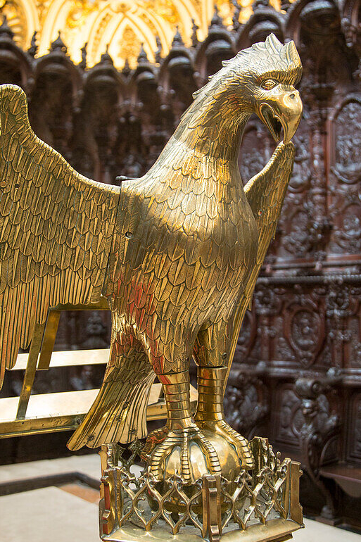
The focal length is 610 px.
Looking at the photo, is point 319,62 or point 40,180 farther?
point 319,62

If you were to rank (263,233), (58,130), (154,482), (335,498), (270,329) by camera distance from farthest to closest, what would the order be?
(58,130) → (270,329) → (335,498) → (263,233) → (154,482)

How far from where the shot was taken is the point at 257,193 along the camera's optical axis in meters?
1.29

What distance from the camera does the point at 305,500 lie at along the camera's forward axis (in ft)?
12.0

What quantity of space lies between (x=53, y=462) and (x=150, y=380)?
3760 mm

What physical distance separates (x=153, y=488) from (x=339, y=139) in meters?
3.44

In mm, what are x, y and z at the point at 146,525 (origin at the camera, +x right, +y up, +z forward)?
(-58, -430, 1018)

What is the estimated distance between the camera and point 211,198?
1087 millimetres

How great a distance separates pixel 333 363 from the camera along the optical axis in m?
3.90

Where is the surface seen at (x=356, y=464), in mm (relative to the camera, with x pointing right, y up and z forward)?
(1095, -1207, 3744)

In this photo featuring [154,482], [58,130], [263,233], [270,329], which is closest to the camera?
[154,482]

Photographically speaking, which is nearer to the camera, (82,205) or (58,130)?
(82,205)

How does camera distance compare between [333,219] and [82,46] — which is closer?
[333,219]

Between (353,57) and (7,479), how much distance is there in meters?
3.69

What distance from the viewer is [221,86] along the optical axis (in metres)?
1.12

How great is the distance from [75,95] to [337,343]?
278 centimetres

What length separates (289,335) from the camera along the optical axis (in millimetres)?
4182

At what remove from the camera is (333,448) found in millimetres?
3766

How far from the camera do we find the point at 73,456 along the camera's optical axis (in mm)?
4893

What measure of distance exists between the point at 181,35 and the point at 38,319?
4.29m

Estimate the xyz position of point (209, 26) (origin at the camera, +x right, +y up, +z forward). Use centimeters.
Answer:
(21, 178, 443)

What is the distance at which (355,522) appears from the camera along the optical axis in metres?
3.50

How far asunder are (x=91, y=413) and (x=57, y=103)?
4249 mm
